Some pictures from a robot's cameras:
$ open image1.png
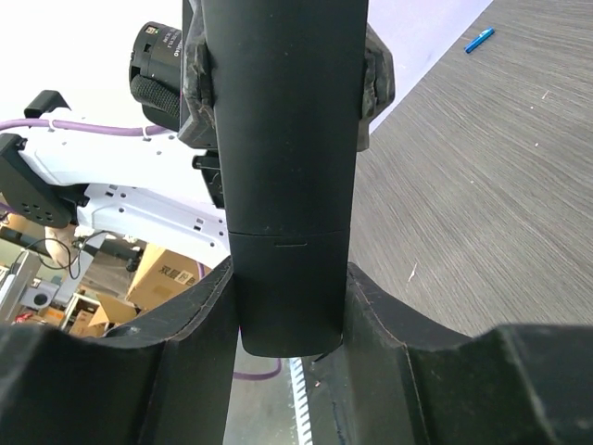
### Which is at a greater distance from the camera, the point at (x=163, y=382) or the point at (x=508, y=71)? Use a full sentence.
In terms of distance to the camera, between the point at (x=163, y=382) and the point at (x=508, y=71) the larger belongs to the point at (x=508, y=71).

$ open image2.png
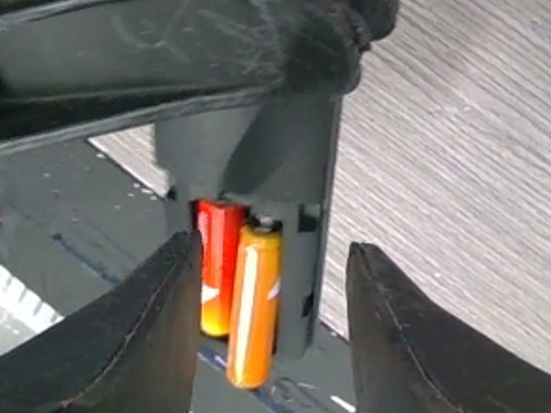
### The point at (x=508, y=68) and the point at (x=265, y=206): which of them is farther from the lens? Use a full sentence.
Ranking the point at (x=508, y=68) and the point at (x=265, y=206) by depth, the farther comes out as the point at (x=508, y=68).

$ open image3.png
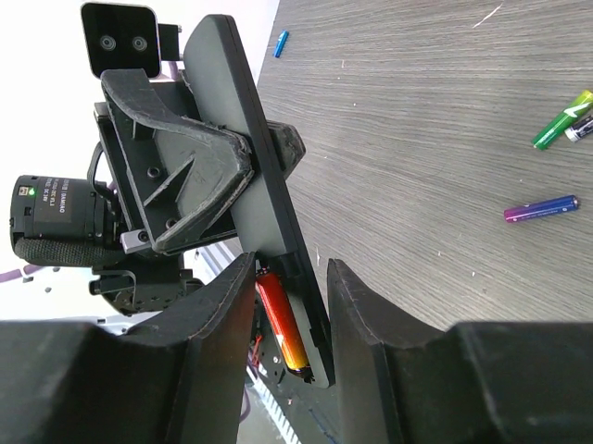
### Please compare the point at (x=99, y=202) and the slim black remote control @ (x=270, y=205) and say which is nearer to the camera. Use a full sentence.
Measured from the camera, the closer of the point at (x=99, y=202) and the slim black remote control @ (x=270, y=205) is the slim black remote control @ (x=270, y=205).

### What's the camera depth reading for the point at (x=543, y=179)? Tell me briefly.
The depth of the point at (x=543, y=179) is 24.9 centimetres.

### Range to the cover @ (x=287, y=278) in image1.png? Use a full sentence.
Along the camera's viewing axis, the cover @ (x=287, y=278) in image1.png is 11.8 centimetres out.

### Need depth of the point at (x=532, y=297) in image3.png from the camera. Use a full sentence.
The distance between the lens and the point at (x=532, y=297) in image3.png is 24.5 centimetres.

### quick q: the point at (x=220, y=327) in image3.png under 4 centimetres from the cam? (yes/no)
no

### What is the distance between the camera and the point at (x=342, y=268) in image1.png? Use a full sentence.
Looking through the camera, the point at (x=342, y=268) in image1.png is about 11.9 centimetres away.

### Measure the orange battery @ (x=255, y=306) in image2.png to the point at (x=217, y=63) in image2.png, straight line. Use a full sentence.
The direct distance between the orange battery @ (x=255, y=306) in image2.png and the point at (x=217, y=63) in image2.png works out to 6.3 centimetres.

